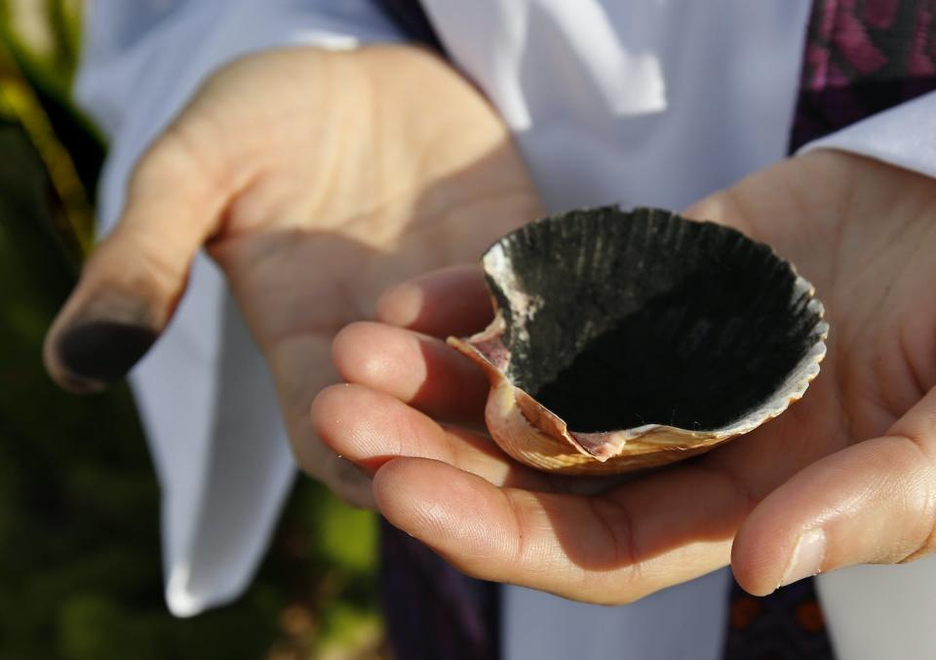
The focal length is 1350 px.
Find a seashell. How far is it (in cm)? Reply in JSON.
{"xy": [639, 338], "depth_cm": 29.2}
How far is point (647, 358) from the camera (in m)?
0.291
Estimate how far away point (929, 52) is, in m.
0.263
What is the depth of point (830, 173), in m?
0.268
